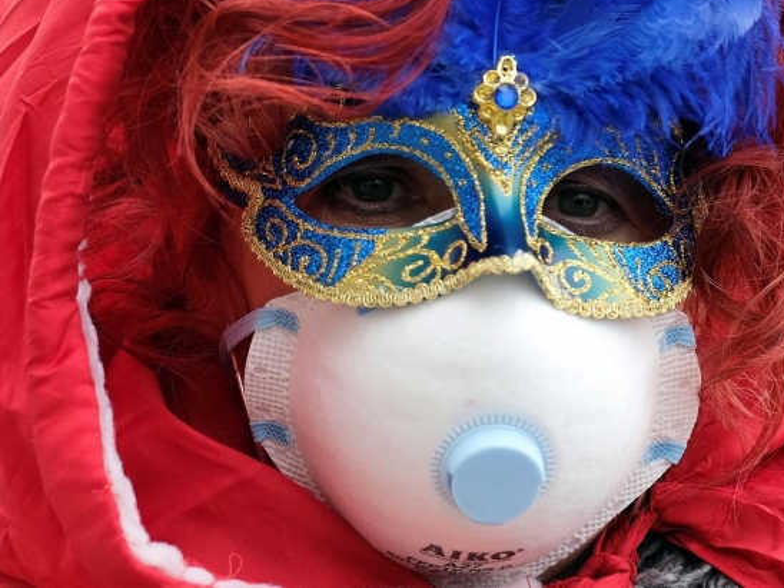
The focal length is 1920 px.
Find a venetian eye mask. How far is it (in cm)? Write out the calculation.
Position in the image: (475, 216)
Edge pixels: (231, 186), (690, 221)
Apparent size = √((690 − 231)² + (221 − 186)²) = 460 px
Real size ≈ 16.4 cm
Distance from the camera = focal length × real size ÷ apparent size = 1920 × 16.4 ÷ 460 = 68.5 cm
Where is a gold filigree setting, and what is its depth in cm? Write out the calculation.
Position in the image: (504, 98)
Edge pixels: (498, 138), (510, 56)
Apparent size = √((510 − 498)² + (138 − 56)²) = 83 px
Real size ≈ 2.9 cm
Distance from the camera = focal length × real size ÷ apparent size = 1920 × 2.9 ÷ 83 = 67.1 cm
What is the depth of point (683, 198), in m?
0.74
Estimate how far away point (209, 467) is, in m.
0.71
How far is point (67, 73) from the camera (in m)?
0.67
